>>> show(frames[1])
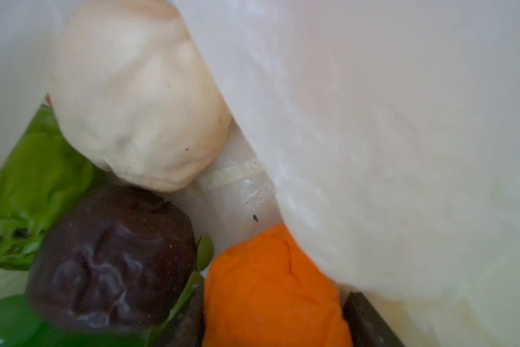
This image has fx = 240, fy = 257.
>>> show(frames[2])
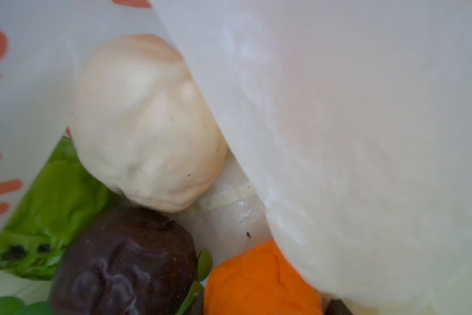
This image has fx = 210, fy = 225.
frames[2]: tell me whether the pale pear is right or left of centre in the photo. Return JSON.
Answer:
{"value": "left"}
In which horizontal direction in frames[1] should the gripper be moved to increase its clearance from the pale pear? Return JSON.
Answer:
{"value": "right"}
